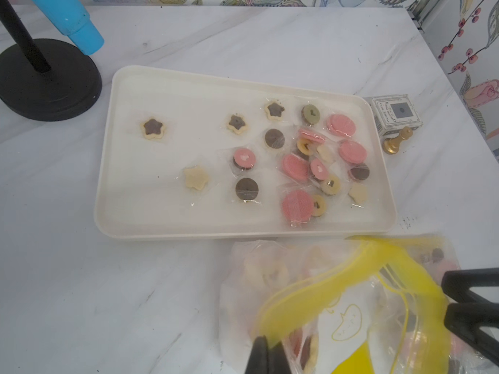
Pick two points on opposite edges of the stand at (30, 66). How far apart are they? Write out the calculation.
Real span ≈ 10.0 cm
Edges: (5, 104), (49, 39)
Span in pixels = sqrt((49 - 5)^2 + (104 - 39)^2) = 78 px
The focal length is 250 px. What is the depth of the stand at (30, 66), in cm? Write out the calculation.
Depth = focal length * real span / span in pixels = 250 * 10.0 / 78 = 32.1 cm
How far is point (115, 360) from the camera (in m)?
0.25
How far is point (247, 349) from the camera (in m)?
0.27
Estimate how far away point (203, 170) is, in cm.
32.5
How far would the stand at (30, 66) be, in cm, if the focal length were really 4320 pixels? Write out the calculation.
Depth = focal length * real span / span in pixels = 4320 * 10.0 / 78 = 553.8 cm
